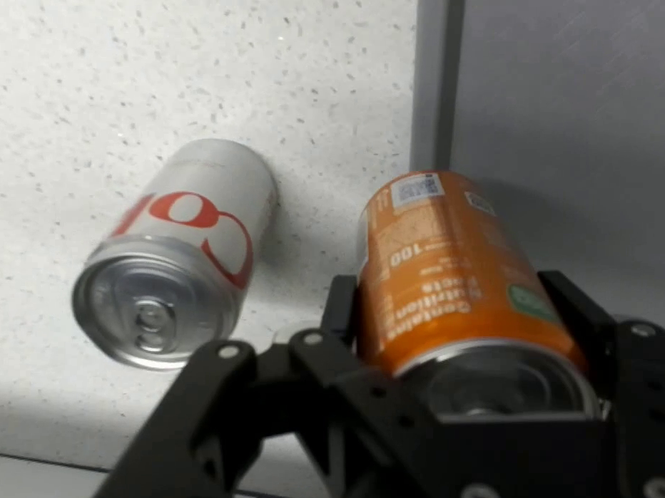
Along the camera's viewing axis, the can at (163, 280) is 0.174 meters out.
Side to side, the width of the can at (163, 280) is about 0.054 meters.
